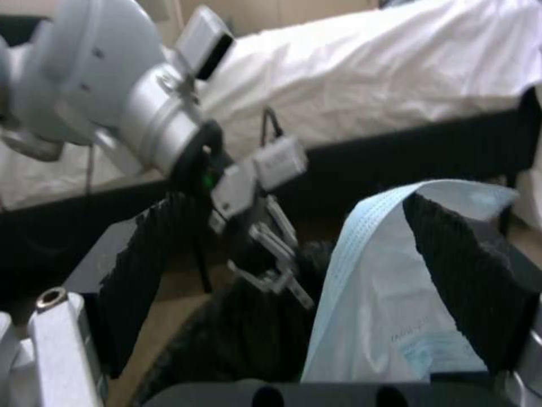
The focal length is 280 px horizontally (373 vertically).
Estimate the distance from the camera to the surface at [305, 129]. Use cm. Digits only.

75.3

Distance from camera: which is greater, the surface at [23, 21] or the surface at [475, 86]?

surface at [23, 21]

State how much farther from the camera the surface at [137, 206] is than the surface at [451, 70]. Use cm. Digits only.

12.3

Which has the larger distance to the camera, the surface at [71, 210] or the surface at [477, 20]?

surface at [71, 210]

